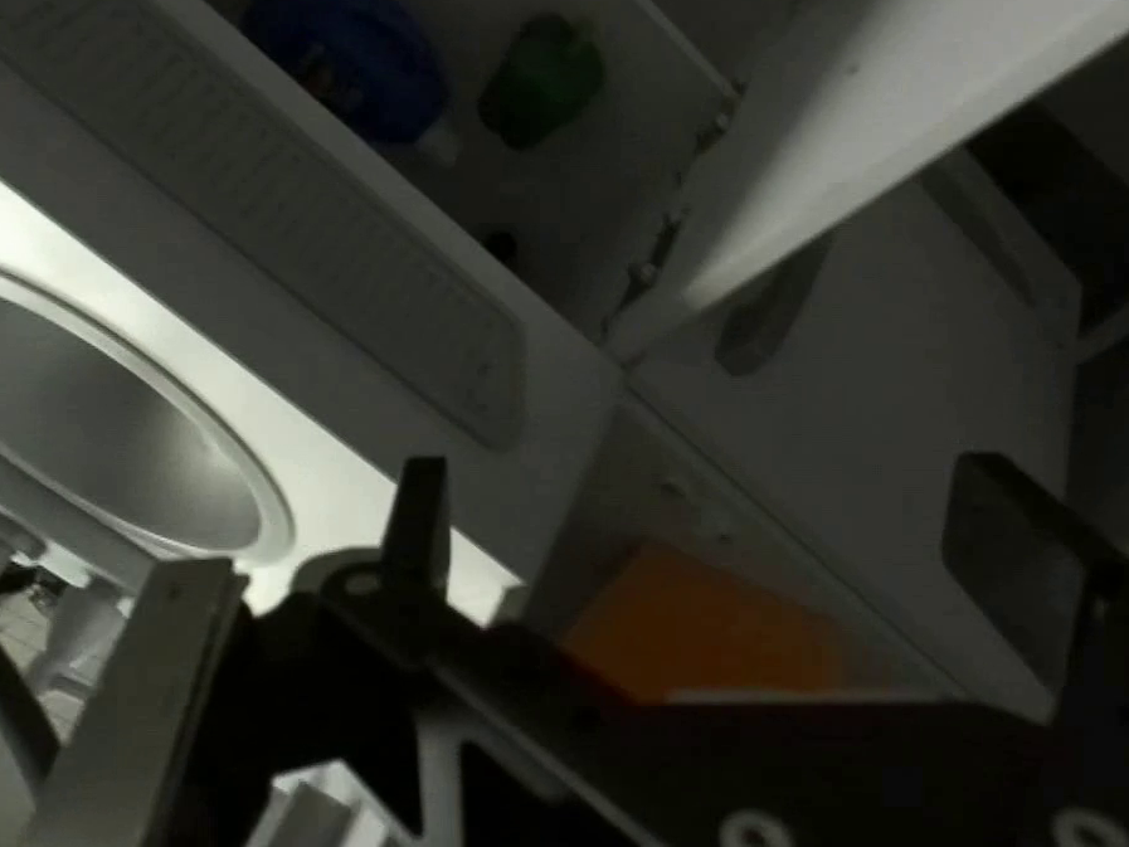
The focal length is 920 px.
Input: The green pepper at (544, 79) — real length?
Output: 6.6 centimeters.
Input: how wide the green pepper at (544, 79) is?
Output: That'd be about 4.6 centimeters.
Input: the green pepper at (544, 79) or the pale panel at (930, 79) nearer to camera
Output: The pale panel is closer.
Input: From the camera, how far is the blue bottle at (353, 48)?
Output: That's 44.4 centimeters.
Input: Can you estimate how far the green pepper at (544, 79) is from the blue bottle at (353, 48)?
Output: Just about 9.6 centimeters.
